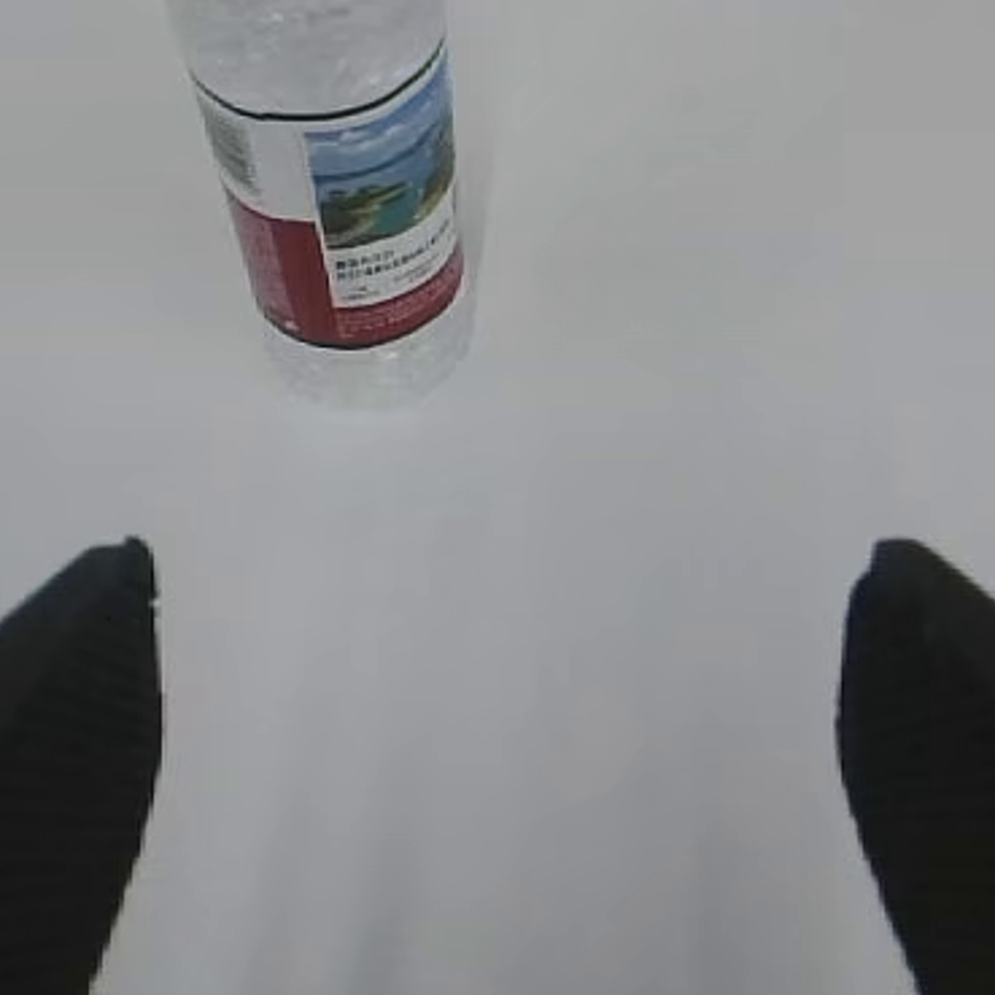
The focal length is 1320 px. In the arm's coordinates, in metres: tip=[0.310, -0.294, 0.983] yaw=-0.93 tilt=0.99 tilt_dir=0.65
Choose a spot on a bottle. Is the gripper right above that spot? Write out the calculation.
Bottle: at (311, 66)
Going straight down, the gripper lands at: (486, 931)
Gap right in the image ≈ -0.037 m
Gap up in the image ≈ 0.159 m
Image right, in the arm's axes = (cos(yaw), sin(yaw)) = (cos(-0.93), sin(-0.93)) = (0.598, -0.802)
Image up, in the arm's axes = (-sin(yaw), cos(yaw)) = (0.802, 0.598)
Move = gap right × image right + gap up × image up = -0.037 × (0.598, -0.802) + 0.159 × (0.802, 0.598) = (0.105, 0.125) m
Target = tip + move = (0.310, -0.294) + (0.105, 0.125) = (0.415, -0.169) m
Length of the move = √(0.105² + 0.125²) = 0.163 m
Lined up (within 0.02 m)? 0.163 ≥ 0.02, so no
